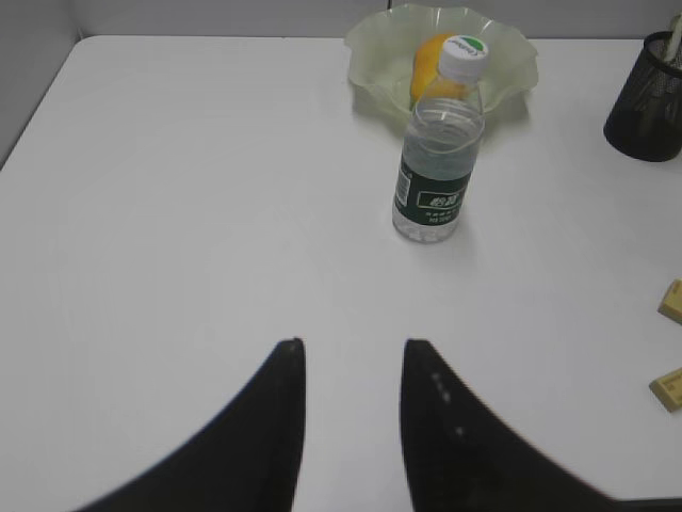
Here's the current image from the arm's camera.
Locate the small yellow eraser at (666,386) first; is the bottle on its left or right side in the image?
left
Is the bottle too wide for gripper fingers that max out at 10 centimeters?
No
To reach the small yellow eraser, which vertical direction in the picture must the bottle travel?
down
